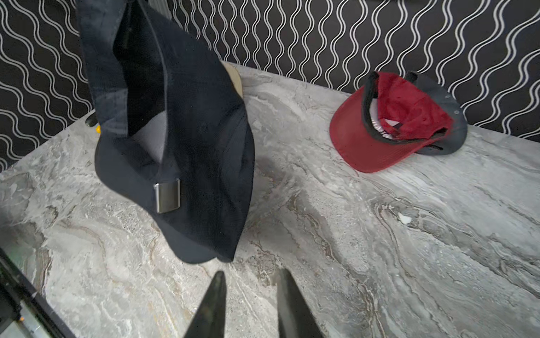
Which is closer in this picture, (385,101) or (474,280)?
(474,280)

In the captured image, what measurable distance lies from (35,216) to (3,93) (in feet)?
1.029

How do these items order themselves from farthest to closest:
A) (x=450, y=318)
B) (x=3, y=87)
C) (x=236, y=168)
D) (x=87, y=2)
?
(x=3, y=87), (x=450, y=318), (x=236, y=168), (x=87, y=2)

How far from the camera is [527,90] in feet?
1.674

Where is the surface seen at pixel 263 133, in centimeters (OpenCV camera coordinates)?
(-1.8, -8.3, 58.0)

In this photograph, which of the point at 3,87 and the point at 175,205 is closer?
the point at 175,205

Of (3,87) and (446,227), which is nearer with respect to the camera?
(446,227)

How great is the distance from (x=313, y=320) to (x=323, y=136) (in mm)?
523

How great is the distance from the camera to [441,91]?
0.564m

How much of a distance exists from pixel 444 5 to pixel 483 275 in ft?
1.513

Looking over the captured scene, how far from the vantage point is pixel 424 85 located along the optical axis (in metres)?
0.561

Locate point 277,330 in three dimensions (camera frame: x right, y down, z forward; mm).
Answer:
(8, 206, 347)

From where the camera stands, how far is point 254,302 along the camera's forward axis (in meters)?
0.366

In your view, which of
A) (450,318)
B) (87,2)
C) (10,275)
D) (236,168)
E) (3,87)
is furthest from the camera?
(3,87)

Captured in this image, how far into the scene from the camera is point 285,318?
0.079 m

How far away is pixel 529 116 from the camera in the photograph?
539 millimetres

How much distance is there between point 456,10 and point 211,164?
1.865 feet

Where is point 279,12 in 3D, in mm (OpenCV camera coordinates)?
(25, -409, 635)

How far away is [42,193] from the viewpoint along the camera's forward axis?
1.573 ft

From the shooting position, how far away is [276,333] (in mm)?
344

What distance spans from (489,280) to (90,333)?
1.920 feet

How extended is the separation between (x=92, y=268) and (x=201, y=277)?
18.8cm

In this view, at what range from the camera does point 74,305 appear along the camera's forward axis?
36.0 centimetres
